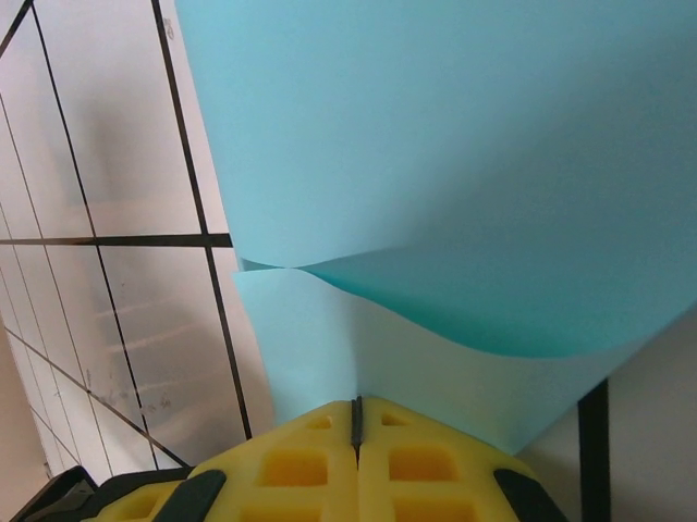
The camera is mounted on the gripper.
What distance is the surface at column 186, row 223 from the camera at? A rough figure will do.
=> 5 inches
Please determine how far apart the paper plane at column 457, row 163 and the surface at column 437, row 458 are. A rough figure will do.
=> 2 inches
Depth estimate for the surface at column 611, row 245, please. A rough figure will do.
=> 2 inches
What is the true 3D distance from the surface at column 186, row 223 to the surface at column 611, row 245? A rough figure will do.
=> 4 inches
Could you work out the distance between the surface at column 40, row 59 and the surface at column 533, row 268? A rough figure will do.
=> 9 inches
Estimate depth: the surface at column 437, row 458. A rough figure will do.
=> 3 inches
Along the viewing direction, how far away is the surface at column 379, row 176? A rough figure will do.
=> 3 inches
